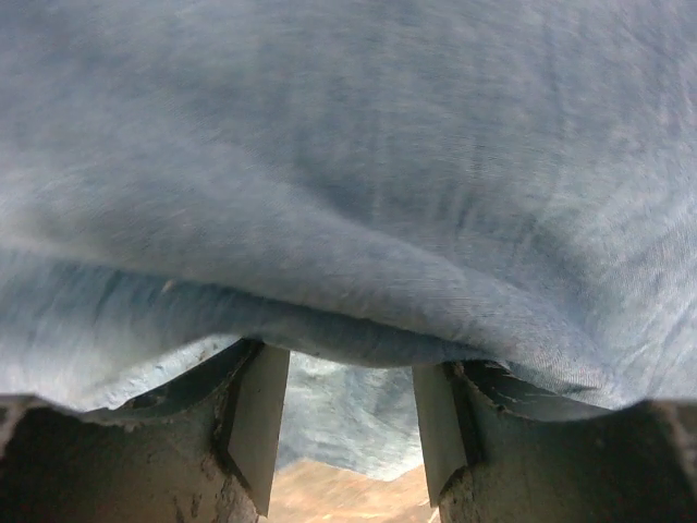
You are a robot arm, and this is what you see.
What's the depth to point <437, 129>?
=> Roughly 0.114 meters from the viewpoint.
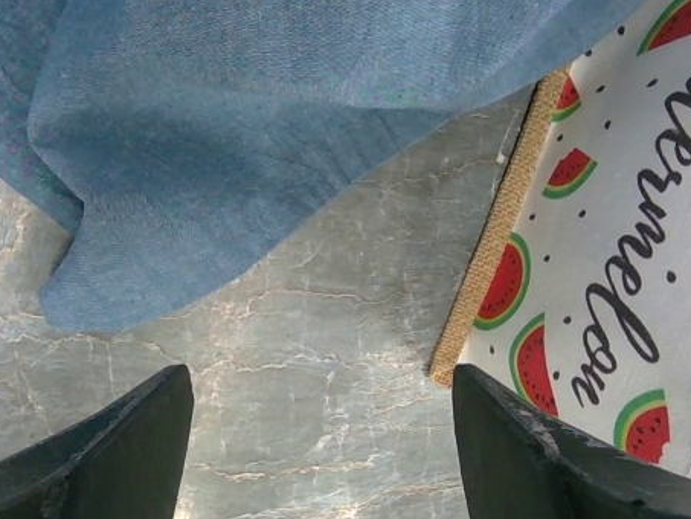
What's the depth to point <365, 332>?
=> Roughly 0.277 meters from the viewpoint.
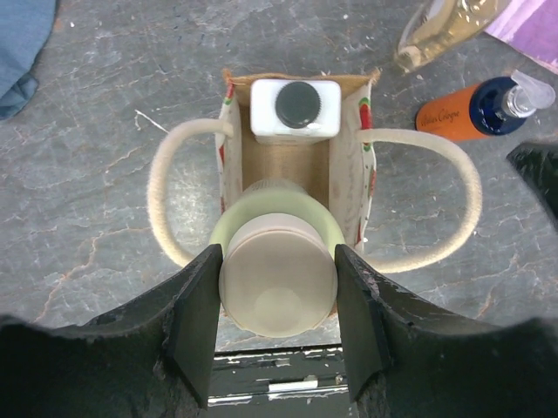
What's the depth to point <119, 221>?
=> Roughly 0.442 meters from the viewpoint.
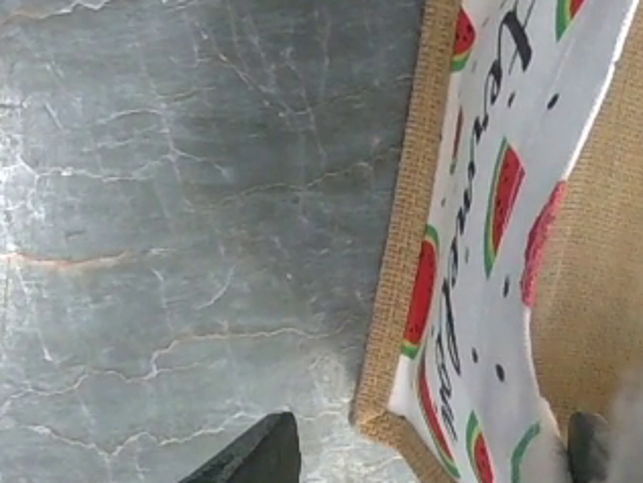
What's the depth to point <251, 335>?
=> Roughly 0.282 meters from the viewpoint.
